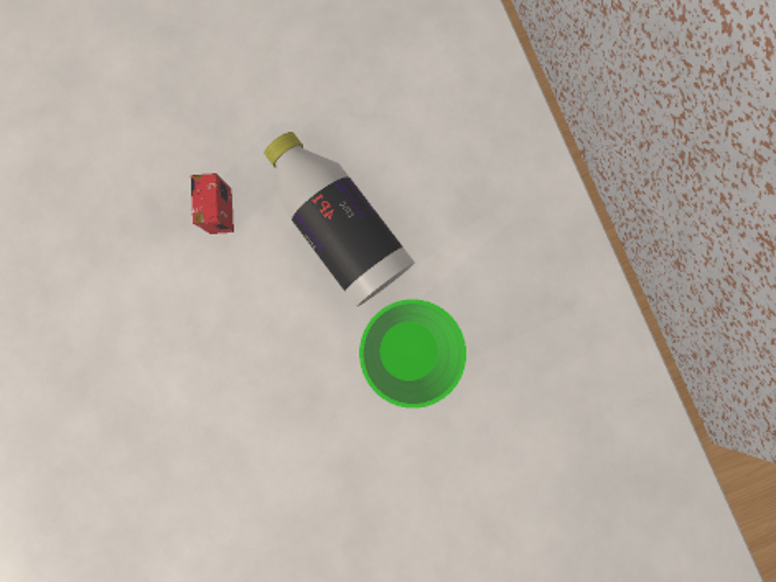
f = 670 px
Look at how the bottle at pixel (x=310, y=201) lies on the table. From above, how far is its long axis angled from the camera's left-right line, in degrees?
53
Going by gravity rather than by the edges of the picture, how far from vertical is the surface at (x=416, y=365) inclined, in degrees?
90
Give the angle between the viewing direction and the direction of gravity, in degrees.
4
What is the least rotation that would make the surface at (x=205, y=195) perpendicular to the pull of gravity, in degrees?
0
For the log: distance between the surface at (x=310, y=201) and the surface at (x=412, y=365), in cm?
15.7
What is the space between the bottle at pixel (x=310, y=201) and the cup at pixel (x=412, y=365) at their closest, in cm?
1.8
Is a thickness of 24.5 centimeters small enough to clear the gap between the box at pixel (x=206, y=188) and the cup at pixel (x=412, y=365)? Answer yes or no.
no
